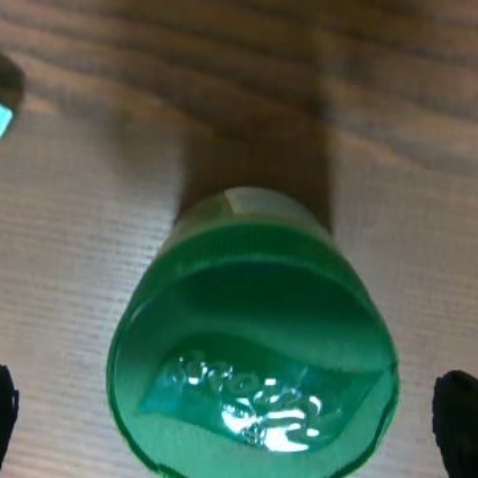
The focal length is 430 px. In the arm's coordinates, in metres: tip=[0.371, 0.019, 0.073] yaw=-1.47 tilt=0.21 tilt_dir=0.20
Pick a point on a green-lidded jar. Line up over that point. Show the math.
Green-lidded jar: pixel (252, 371)
Where the gripper would land: (222, 390)
Error right in the picture ≈ 0.007 m
Error up in the picture ≈ 0.005 m
Picture right, in the arm's axes = (cos(yaw), sin(yaw)) = (cos(-1.47), sin(-1.47)) = (0.101, -0.995)
Picture up, in the arm's axes = (-sin(yaw), cos(yaw)) = (0.995, 0.101)
Move = error right · picture right + error up · picture up = 0.007 · (0.101, -0.995) + 0.005 · (0.995, 0.101) = (0.006, -0.006) m
Goal = tip + move = (0.371, 0.019) + (0.006, -0.006) = (0.377, 0.013) m
Distance to move = √(0.006² + (-0.006)²) = 0.008 m
Lined up already (within 0.02 m)? 0.008 < 0.02, so yes
